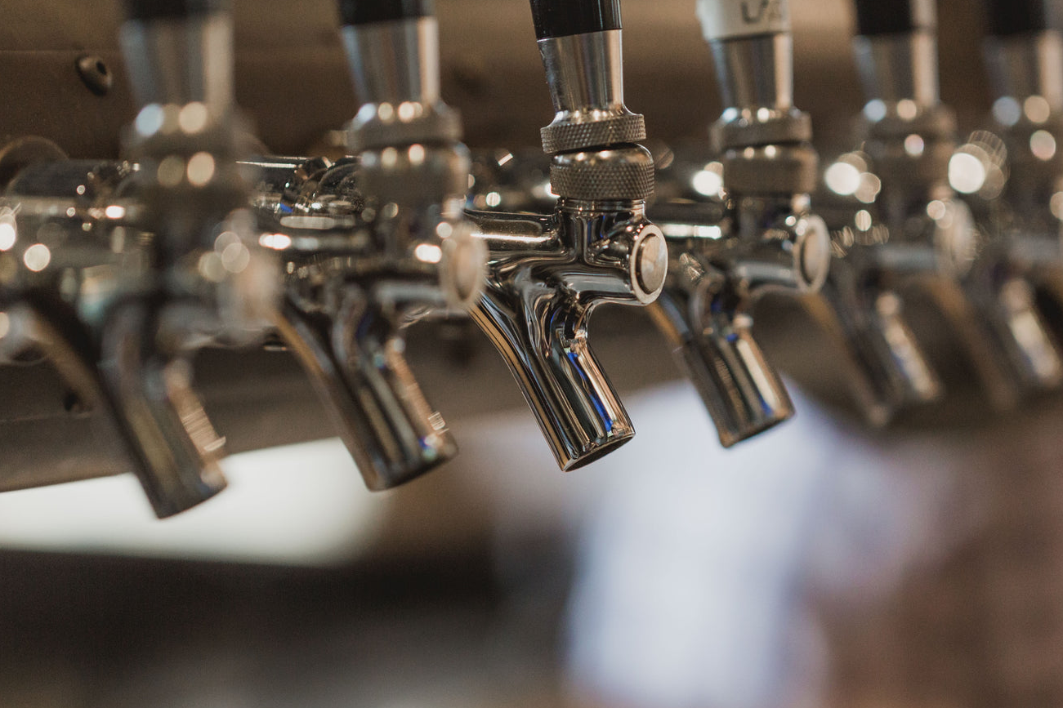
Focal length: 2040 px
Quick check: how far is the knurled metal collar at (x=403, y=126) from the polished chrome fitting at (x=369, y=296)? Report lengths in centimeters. Looks like 4.6cm.
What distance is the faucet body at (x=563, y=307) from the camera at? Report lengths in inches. Around 21.7in.
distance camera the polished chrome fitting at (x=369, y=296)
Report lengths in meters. Its depth is about 0.523m.
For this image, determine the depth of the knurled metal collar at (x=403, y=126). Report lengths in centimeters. Roughly 50.7cm from the viewpoint.
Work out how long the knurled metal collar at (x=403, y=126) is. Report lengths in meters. close to 0.029m
